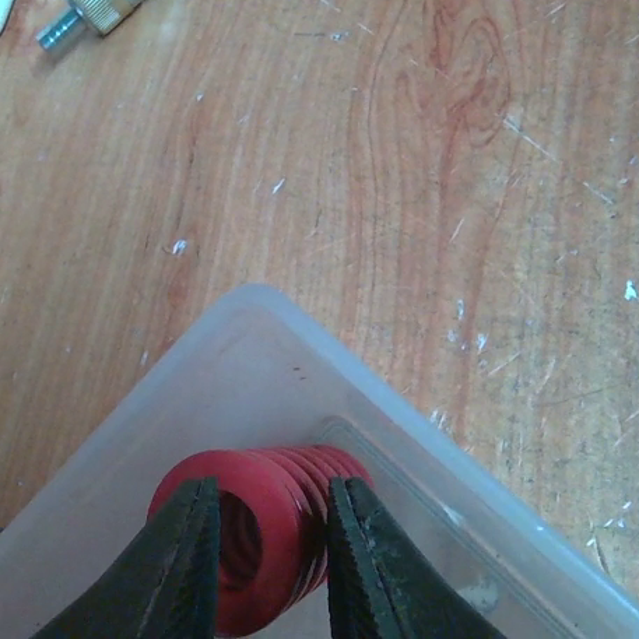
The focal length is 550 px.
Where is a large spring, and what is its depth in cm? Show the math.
Location: (294, 467)
Edge pixels: (228, 448), (313, 588)
Span in the image = √((313 - 228)² + (588 - 448)²) = 164 px
True span ≈ 2.6 cm
Depth = focal length · true span / span in the image = 550 · 2.6 / 164 = 8.7 cm
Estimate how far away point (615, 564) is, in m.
0.12
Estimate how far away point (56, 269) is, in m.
0.19
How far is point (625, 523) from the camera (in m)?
0.12
